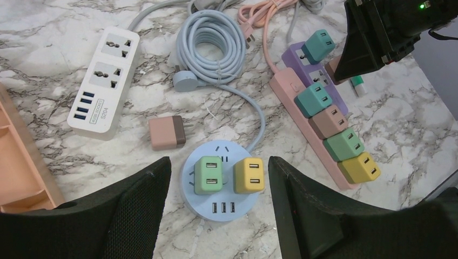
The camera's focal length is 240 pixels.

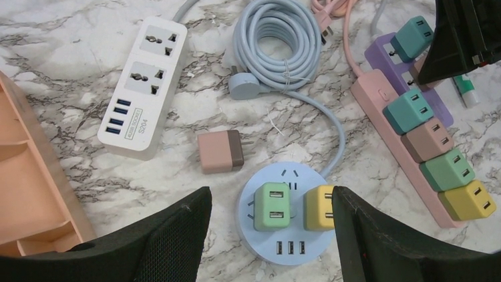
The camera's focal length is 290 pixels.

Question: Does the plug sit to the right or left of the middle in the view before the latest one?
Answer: Right

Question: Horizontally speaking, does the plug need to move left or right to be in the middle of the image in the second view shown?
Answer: Left

